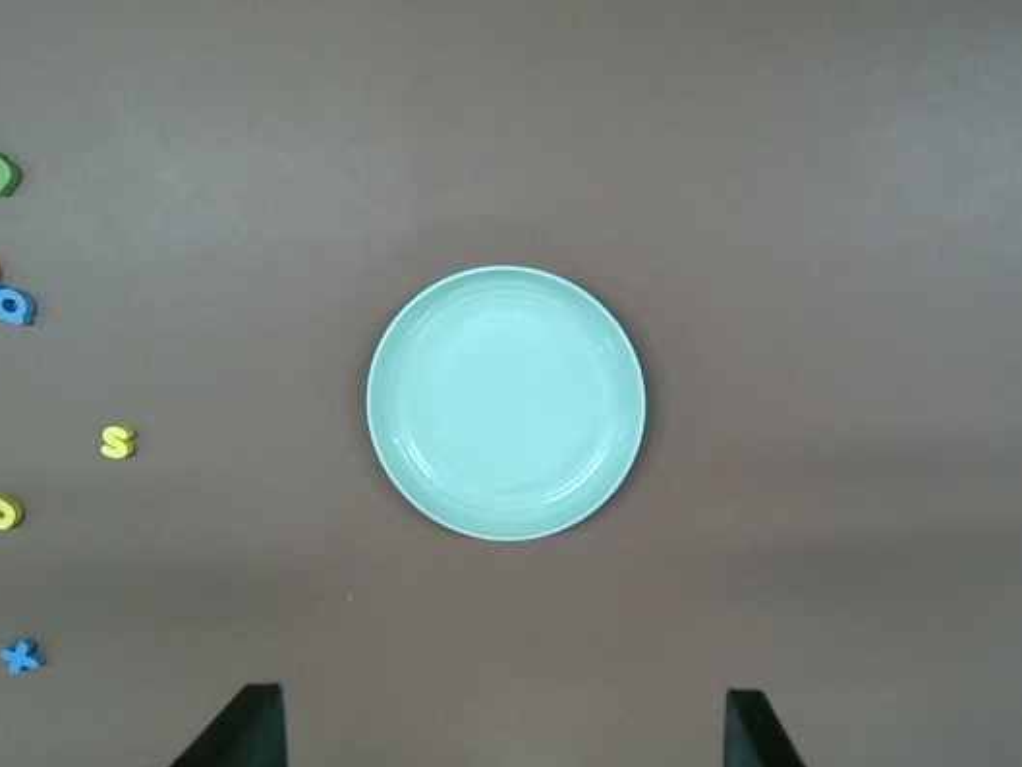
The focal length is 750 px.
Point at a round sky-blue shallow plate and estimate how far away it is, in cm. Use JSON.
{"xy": [507, 393], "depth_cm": 54.9}
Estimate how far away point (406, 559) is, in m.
0.583
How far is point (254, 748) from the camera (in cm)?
13.6
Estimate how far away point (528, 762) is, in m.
0.616
